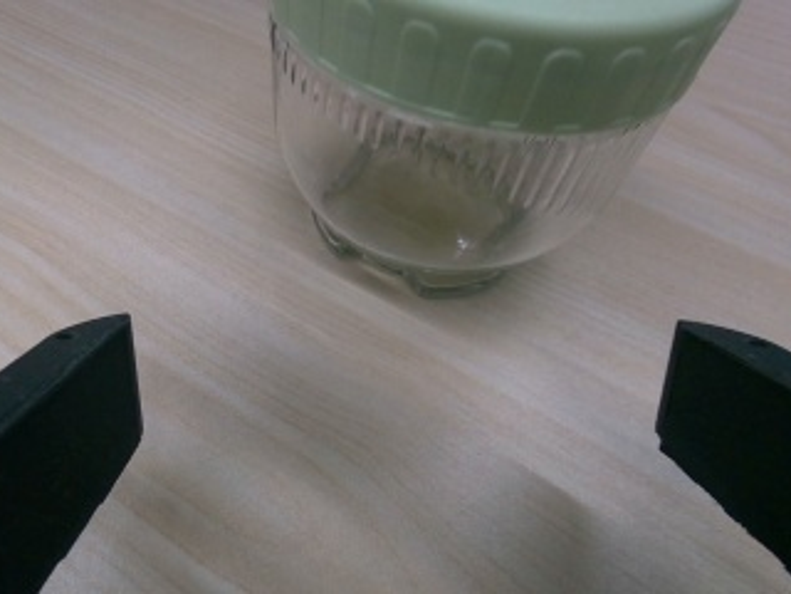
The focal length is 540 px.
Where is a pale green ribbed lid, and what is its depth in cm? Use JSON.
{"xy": [517, 65], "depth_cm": 7.0}
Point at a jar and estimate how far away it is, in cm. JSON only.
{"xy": [470, 112], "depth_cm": 7.7}
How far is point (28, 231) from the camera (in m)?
0.14
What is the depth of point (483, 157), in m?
0.08
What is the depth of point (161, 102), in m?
0.17
